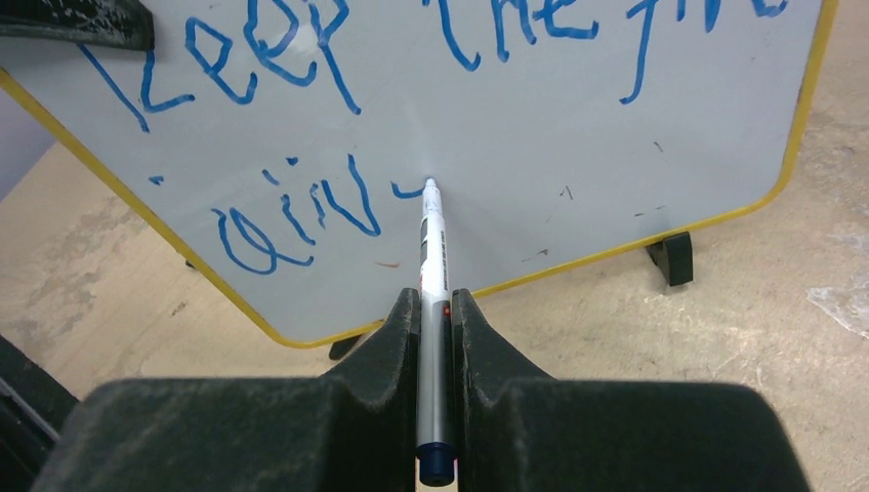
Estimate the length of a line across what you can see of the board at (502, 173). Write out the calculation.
Actual size ≈ 32.1 cm
Opposite edges: (97, 173), (789, 173)
Size in pixels = 789 − 97 = 692 px
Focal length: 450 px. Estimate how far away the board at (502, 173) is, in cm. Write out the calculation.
Depth = focal length × actual size ÷ size in pixels = 450 × 32.1 ÷ 692 = 20.9 cm
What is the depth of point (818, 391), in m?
0.209
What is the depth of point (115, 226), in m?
0.418
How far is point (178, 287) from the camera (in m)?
0.358
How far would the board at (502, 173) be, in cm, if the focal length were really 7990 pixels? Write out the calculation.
Depth = focal length × actual size ÷ size in pixels = 7990 × 32.1 ÷ 692 = 370.6 cm
